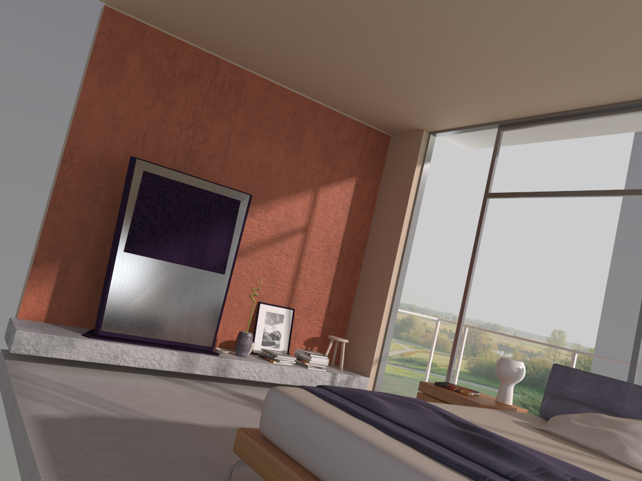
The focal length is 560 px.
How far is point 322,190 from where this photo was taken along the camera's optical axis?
20.9ft

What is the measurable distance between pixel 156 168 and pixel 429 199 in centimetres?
1931

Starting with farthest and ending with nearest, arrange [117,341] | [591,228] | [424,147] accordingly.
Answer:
[591,228], [424,147], [117,341]

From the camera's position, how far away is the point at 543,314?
22.3 m

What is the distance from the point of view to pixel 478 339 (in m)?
22.5

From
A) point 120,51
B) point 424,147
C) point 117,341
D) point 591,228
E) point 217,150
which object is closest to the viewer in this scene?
point 117,341

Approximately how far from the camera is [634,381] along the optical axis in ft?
13.2

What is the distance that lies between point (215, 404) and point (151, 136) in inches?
101

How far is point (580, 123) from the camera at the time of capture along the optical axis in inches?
205

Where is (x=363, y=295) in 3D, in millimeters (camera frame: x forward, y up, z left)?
(6582, -649, -508)

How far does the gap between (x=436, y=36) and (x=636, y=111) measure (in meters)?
1.79

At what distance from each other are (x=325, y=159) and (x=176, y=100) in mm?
1800

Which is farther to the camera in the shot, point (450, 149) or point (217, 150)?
point (450, 149)

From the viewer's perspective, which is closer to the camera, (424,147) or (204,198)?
(204,198)

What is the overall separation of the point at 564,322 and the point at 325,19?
20946 mm

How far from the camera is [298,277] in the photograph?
6266 mm

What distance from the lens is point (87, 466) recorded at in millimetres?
2708

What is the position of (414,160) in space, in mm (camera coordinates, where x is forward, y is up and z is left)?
(6427, 924, -1076)

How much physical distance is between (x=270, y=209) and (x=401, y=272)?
64.7 inches

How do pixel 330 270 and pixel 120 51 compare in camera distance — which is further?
pixel 330 270

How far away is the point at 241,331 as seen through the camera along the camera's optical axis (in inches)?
218

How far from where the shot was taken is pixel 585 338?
72.5 feet

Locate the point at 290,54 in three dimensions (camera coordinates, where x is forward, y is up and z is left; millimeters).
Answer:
(5167, 1733, 283)
